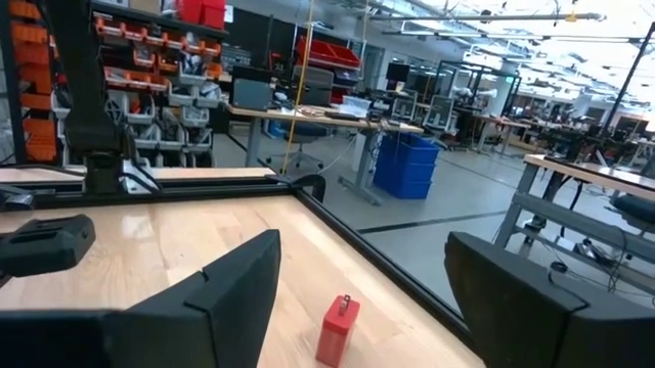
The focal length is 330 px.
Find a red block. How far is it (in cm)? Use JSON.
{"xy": [342, 313], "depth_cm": 34.3}
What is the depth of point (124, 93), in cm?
198.7
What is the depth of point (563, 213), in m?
2.172
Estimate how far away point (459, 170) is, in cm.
510.3
